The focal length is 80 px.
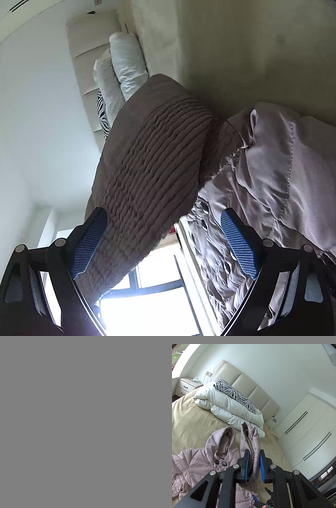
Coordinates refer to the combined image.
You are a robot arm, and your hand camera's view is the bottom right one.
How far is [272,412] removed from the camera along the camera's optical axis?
6.631ft

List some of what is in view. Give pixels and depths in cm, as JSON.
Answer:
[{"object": "folded white duvet", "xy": [228, 407], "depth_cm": 73.5}, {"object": "zebra pillow", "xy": [234, 393], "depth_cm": 74.3}]

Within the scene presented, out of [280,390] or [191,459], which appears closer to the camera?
[191,459]

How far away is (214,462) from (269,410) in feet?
5.89

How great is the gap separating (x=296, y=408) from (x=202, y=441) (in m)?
2.54

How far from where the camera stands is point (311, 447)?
1.42 m

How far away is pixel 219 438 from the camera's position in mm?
470

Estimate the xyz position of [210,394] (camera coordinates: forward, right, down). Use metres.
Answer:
(0.619, -0.412, -0.311)

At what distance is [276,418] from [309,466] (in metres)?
1.67

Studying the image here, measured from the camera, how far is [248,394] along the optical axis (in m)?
1.53

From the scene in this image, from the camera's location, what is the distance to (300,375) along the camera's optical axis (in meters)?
1.59

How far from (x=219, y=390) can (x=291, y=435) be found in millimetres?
2021

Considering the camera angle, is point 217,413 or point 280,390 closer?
point 217,413

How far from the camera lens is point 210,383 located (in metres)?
0.70

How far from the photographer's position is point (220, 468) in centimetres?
35.9

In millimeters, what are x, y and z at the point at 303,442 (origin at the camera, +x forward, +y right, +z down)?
(1624, 1252, 395)

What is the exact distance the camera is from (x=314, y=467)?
45.56 inches
